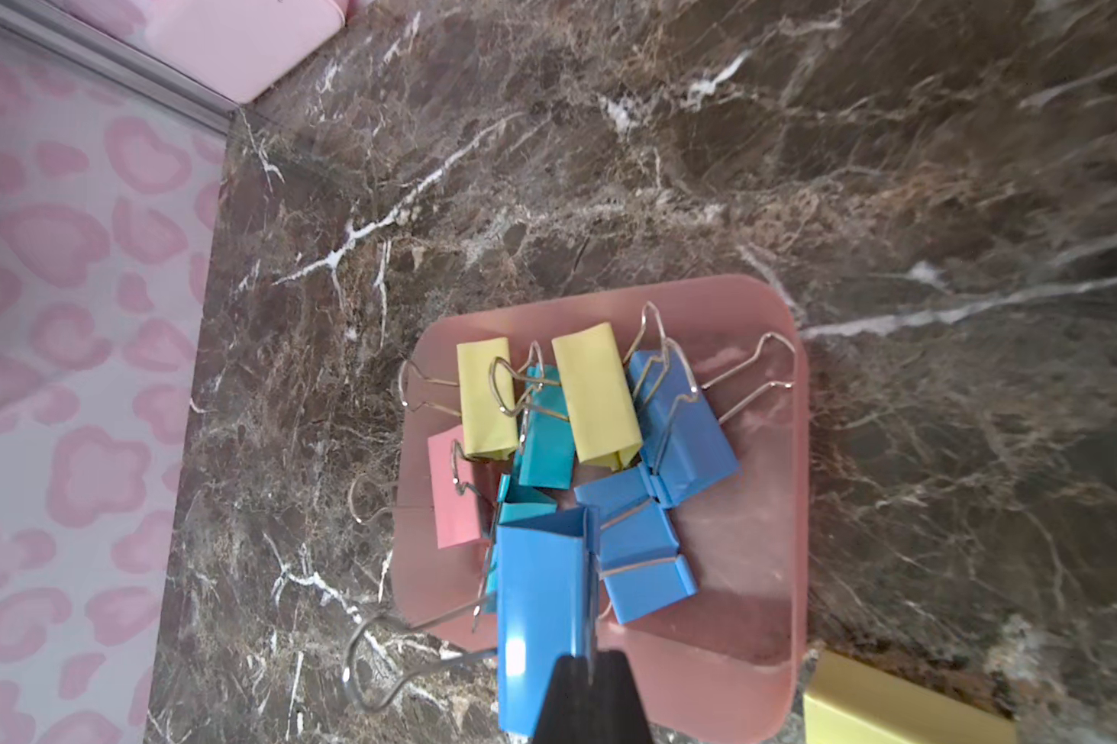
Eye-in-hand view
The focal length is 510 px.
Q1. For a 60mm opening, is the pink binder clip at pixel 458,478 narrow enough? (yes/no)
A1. yes

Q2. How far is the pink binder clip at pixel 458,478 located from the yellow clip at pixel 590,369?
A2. approx. 83mm

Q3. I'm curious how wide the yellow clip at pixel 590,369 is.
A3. approx. 25mm

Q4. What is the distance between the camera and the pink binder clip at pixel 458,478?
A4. approx. 237mm

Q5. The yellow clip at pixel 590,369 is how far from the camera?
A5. approx. 202mm

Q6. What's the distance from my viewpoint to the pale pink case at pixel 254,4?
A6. approx. 415mm

